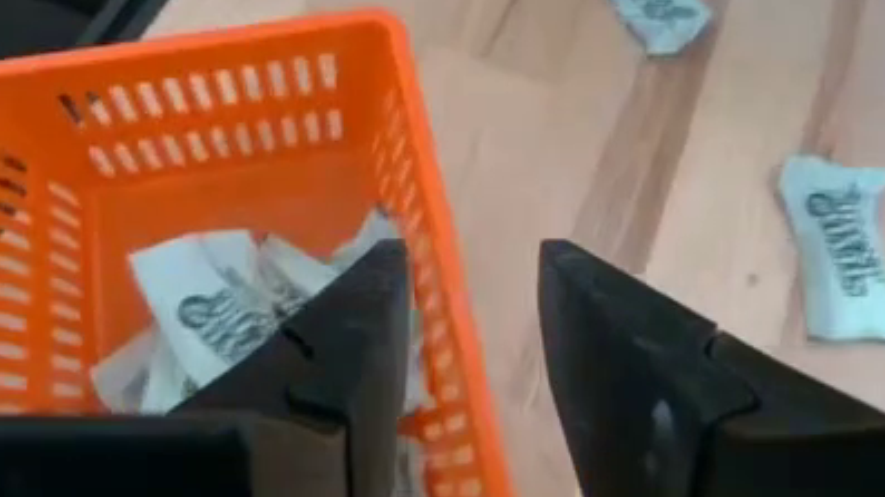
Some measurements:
With respect to the gripper tips, the lateral displacement of the basket @ [132, 143] is 8.9 cm left.
In the pointing direction, the distance still to close between the jaws and the basket @ [132, 143] is 10.1 cm.
